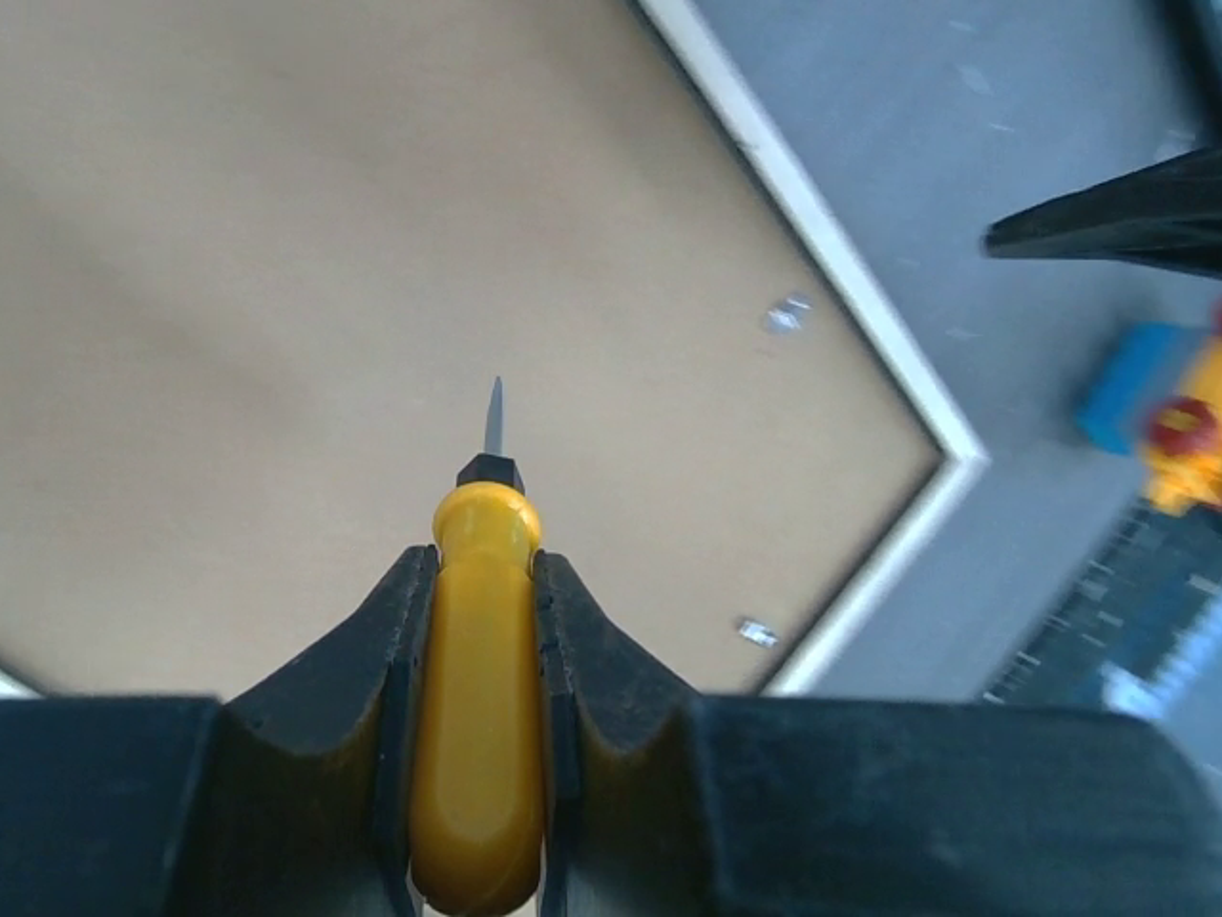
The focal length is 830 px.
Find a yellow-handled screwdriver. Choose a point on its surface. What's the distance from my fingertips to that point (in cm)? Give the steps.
Where the fingertips would meet: at (478, 563), depth ~ 14.9 cm
Yellow-handled screwdriver: at (466, 677), depth ~ 8.8 cm
Ahead = object depth - fingertip depth = 8.8 - 14.9 = -6.1 cm
Right of the fingertips ~ 0.0 cm
Down from the fingertips ~ 0.5 cm
Straight-line distance = sqrt(ahead**2 + right**2 + down**2) = sqrt((-6.1)**2 + 0.0**2 + 0.5**2) = 6.1 cm
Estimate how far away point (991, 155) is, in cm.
38.0
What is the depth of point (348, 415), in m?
0.287
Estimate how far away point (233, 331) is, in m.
0.268
